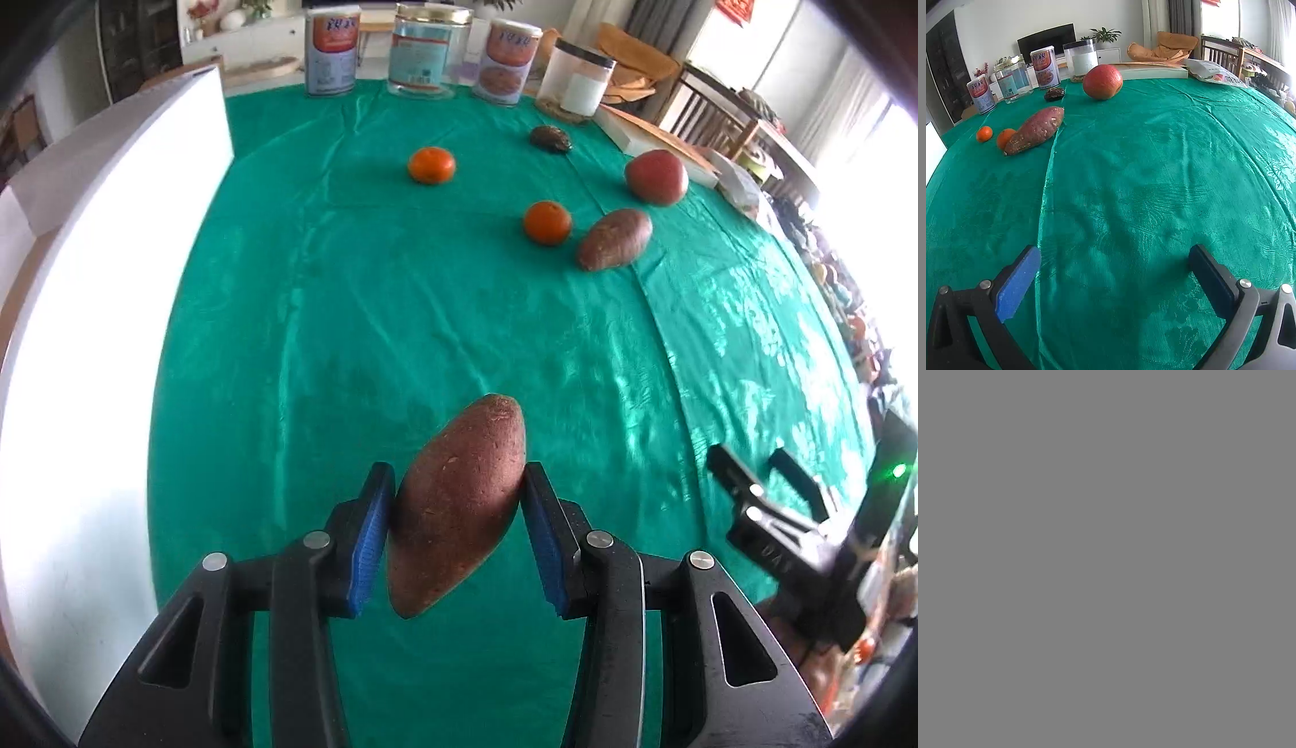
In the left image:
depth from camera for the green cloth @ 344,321 184 millimetres.
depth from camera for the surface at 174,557 115 millimetres.
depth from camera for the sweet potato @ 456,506 96 millimetres.
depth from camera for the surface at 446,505 96 millimetres.
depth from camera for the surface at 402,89 318 millimetres.
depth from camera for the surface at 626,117 375 millimetres.
